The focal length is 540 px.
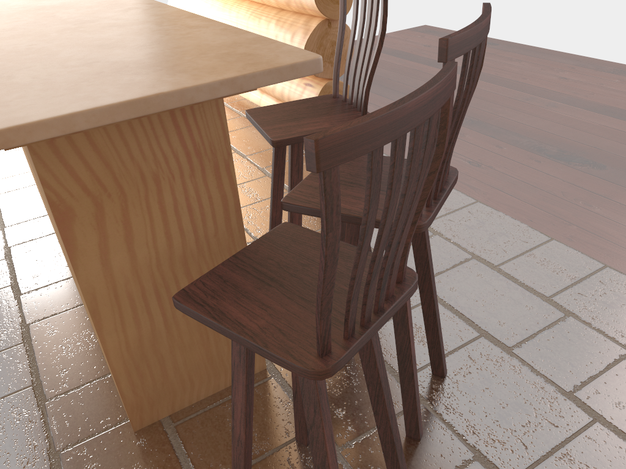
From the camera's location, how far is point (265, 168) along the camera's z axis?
3774 millimetres

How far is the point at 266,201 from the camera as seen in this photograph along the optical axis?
336cm

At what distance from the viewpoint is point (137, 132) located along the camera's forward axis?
4.90 feet

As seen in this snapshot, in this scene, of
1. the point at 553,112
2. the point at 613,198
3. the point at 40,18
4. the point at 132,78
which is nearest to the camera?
the point at 132,78

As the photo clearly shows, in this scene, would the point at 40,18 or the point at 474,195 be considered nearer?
the point at 40,18

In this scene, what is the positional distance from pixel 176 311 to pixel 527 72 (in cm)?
463

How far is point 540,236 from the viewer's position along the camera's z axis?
111 inches

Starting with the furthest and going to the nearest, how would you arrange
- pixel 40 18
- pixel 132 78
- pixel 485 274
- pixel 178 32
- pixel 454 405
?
pixel 485 274
pixel 40 18
pixel 454 405
pixel 178 32
pixel 132 78

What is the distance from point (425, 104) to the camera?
2.75 ft

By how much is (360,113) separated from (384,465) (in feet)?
4.16

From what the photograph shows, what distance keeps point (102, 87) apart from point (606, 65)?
5.38 metres

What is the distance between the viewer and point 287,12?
13.1 ft

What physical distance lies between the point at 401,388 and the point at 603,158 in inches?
102

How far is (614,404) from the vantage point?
74.8 inches

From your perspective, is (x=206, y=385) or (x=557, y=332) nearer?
(x=206, y=385)

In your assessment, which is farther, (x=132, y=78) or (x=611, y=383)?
(x=611, y=383)

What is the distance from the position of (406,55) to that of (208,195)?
16.3 ft

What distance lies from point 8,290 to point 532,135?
3508 millimetres

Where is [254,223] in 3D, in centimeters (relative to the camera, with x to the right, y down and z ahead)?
(-34, -6, 314)

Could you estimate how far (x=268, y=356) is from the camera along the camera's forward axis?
104 centimetres

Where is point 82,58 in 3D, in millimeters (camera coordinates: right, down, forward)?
(-623, -476, 1463)

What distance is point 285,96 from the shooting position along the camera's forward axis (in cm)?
424

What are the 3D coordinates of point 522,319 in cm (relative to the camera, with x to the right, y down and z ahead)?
(89, 36, 230)
